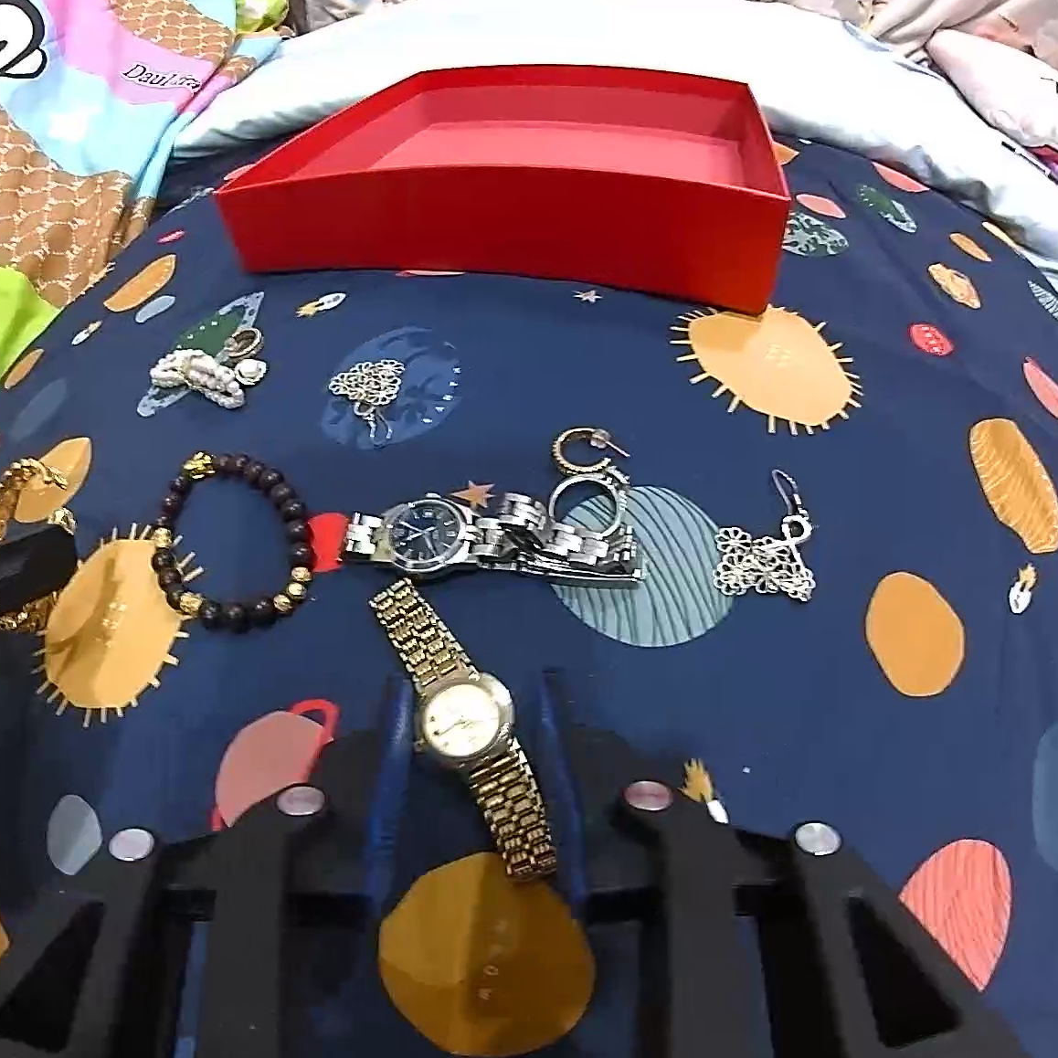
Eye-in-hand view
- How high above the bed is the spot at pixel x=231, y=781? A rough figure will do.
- Approximately 0 centimeters
